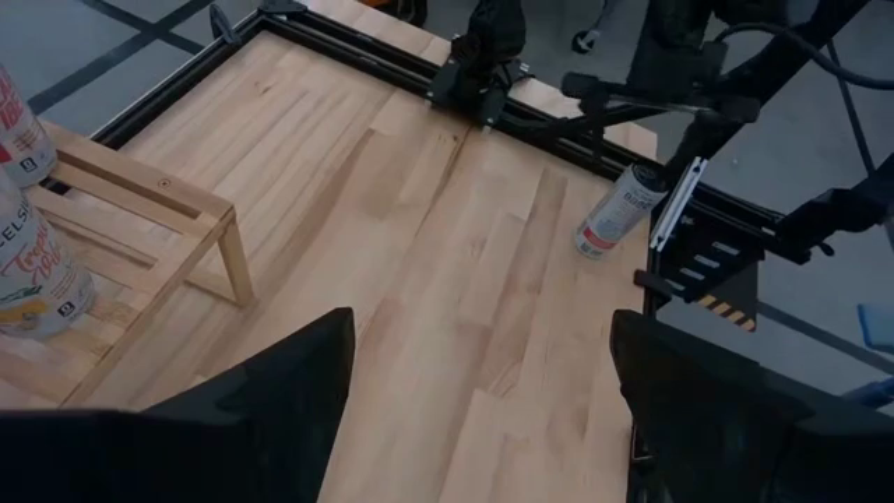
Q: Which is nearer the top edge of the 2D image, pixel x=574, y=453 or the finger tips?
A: The finger tips are closer to the top edge than pixel x=574, y=453.
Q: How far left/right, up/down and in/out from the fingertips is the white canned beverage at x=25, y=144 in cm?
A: The gripper-frame move from the fingertips to the white canned beverage at x=25, y=144 is 31.1 centimetres left, 2.1 centimetres up and 22.7 centimetres forward.
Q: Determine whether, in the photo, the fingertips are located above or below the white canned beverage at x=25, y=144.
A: The fingertips appear below the white canned beverage at x=25, y=144 in the photo.
